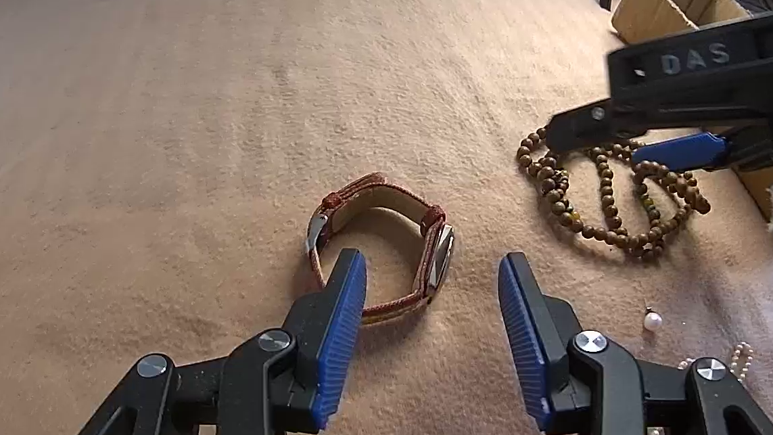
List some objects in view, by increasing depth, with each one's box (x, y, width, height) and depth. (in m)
- brown leather wristwatch: [306, 173, 148, 151], 0.165 m
- brown wooden bead necklace: [517, 129, 194, 131], 0.204 m

